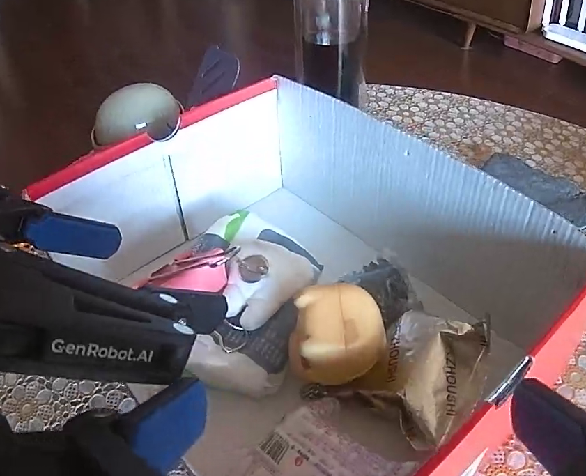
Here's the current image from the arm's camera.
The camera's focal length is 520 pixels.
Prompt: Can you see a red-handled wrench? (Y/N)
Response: N

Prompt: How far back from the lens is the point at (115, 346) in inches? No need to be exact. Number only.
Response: 6

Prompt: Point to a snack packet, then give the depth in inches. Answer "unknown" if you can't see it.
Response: (436, 380), 10in

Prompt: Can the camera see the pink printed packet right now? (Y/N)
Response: Y

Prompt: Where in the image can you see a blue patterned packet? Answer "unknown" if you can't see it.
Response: unknown

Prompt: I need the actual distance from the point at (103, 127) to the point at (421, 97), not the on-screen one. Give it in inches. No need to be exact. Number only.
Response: 14

